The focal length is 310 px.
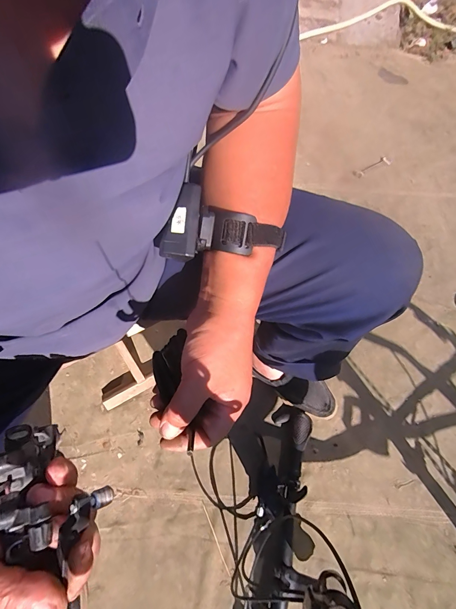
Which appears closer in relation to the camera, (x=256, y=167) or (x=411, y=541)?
(x=256, y=167)

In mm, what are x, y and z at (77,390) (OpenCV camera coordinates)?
(-342, 195, 708)

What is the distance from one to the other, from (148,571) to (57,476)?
523 mm

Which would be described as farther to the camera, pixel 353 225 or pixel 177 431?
pixel 353 225

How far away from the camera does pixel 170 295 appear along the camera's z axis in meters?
0.44

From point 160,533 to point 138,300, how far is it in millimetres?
525

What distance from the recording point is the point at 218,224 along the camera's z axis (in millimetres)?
293

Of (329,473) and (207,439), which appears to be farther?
(329,473)

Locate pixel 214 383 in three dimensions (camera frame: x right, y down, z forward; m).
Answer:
(-0.011, 0.063, 0.251)

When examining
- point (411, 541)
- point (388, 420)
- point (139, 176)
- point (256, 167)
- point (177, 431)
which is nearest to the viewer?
point (139, 176)

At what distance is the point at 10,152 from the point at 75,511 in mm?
211

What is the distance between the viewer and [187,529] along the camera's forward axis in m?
0.60

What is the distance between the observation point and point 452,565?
1.890 ft

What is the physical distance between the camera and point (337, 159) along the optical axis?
1.12 meters

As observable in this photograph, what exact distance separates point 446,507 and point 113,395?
717 mm

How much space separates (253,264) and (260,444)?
509mm

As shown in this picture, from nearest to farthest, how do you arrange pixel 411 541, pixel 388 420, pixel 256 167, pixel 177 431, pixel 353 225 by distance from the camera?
pixel 177 431
pixel 256 167
pixel 353 225
pixel 411 541
pixel 388 420

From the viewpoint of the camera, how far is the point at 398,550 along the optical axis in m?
0.59

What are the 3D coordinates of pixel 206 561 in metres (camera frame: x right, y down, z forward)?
(-0.039, 0.476, 0.580)

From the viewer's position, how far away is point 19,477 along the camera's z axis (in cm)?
20.7

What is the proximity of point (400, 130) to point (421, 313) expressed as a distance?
2.747 ft

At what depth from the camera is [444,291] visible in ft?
2.69

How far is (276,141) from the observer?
0.30 metres
